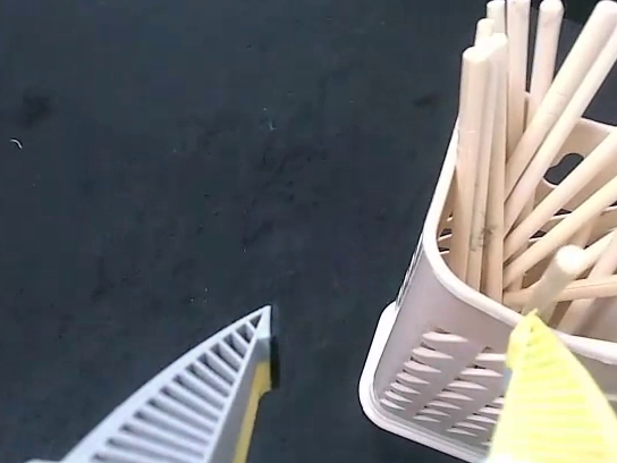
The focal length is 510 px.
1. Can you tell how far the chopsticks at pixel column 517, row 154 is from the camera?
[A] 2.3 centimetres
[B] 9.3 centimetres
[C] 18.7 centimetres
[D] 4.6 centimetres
[C] 18.7 centimetres
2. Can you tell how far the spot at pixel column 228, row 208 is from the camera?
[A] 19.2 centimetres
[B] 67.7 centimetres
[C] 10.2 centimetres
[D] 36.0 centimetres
[D] 36.0 centimetres
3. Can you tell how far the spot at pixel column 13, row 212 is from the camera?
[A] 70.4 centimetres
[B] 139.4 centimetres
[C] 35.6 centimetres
[C] 35.6 centimetres
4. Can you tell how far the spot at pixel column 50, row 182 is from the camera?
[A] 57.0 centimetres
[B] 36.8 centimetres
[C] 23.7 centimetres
[B] 36.8 centimetres
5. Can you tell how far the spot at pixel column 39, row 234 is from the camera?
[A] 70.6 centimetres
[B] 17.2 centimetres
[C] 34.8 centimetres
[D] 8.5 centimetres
[C] 34.8 centimetres
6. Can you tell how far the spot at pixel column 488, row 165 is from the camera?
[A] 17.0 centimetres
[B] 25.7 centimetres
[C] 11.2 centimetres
[A] 17.0 centimetres
